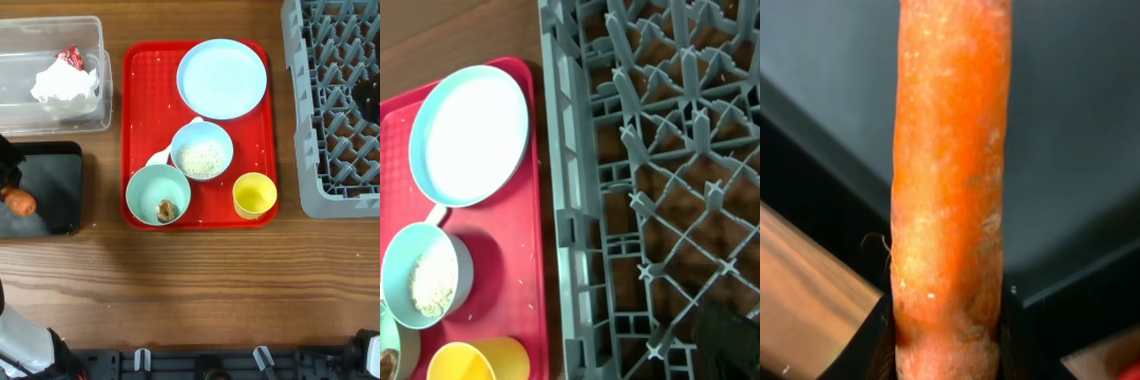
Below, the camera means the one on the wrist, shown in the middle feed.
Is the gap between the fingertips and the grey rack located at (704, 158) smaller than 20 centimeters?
No.
